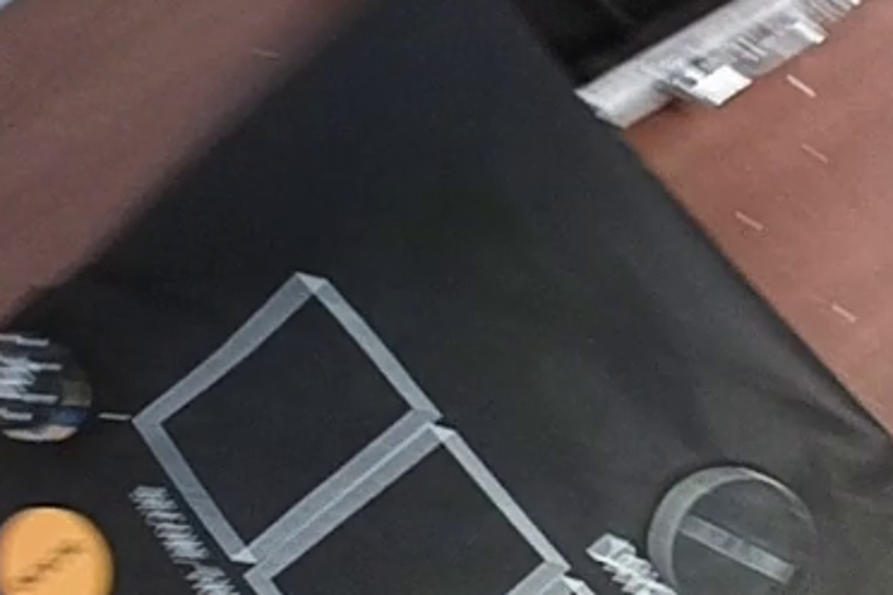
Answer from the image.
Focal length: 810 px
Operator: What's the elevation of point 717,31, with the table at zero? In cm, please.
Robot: 4.0 centimetres
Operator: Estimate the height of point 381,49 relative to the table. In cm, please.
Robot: 4.8 centimetres
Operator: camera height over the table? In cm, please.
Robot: 31.6 centimetres
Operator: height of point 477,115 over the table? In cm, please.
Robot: 4.5 centimetres
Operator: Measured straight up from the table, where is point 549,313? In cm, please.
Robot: 1.9 centimetres
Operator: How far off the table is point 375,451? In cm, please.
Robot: 0.0 centimetres
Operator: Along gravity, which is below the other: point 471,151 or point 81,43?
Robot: point 81,43
